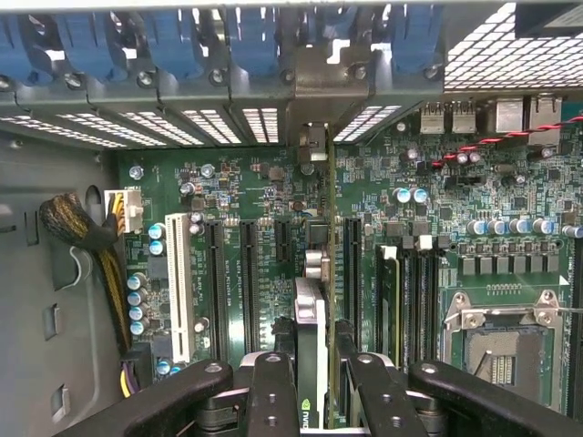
**How far is it from pixel (147, 382) over to the green motherboard at (510, 228)? Tell me briefly.**
Approximately 236 mm.

**How far is it from the gpu at (312, 320) over to pixel (383, 174)? Tell me briefly.**
Approximately 111 mm.

**How far is it from pixel (97, 26) over to pixel (187, 199)? Tell me briefly.**
Approximately 132 mm.

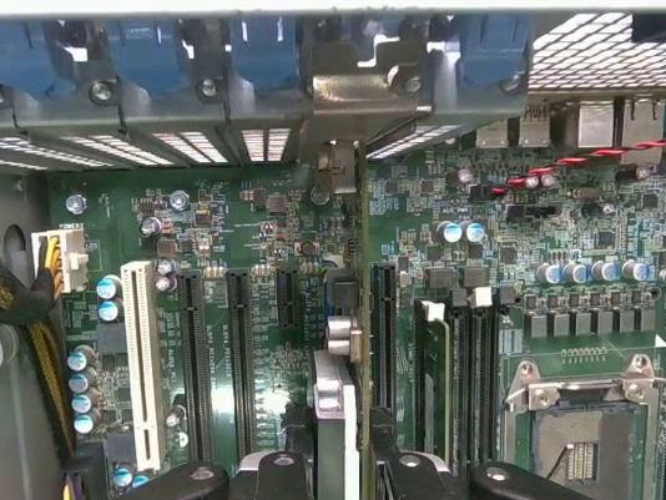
**How far is it from the green motherboard at (248, 246) over to the gpu at (334, 447)? Tell me briefly.**
Approximately 97 mm.

**How far is it from pixel (576, 38) over to pixel (160, 303)? Tell me briefly.**
Approximately 172 mm.

**How far is it from pixel (564, 55) over to pixel (515, 221)? Tell me briefly.**
Approximately 94 mm.

